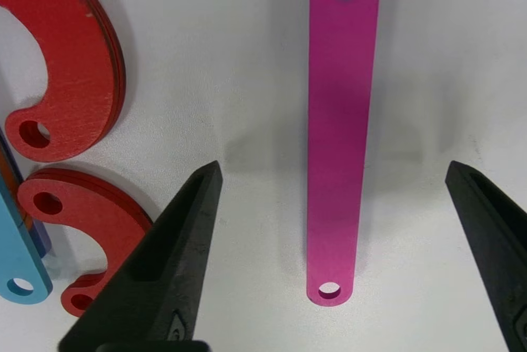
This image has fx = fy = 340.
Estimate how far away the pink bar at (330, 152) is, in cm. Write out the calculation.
Physical size ≈ 2.0 cm
Opposite edges: (308, 152), (365, 153)
Size in the image = sqrt((365 - 308)^2 + (153 - 152)^2) = 57 px
Distance = focal length * physical size / size in the image = 340 * 2.0 / 57 = 11.9 cm
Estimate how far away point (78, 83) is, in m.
0.107
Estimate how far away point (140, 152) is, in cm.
12.7
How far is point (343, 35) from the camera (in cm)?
10.1
